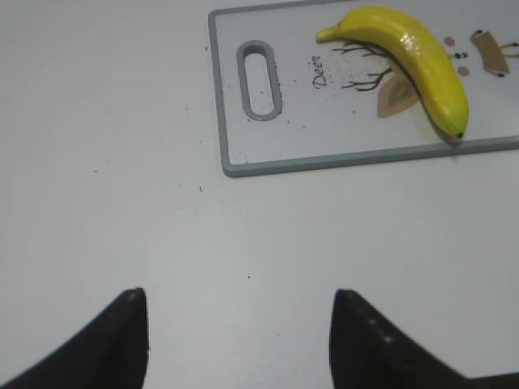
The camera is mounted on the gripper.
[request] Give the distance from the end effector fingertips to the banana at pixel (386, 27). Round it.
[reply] About 42 cm.
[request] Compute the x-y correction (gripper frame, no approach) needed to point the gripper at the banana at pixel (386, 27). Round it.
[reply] Right 15 cm, then up 8 cm.
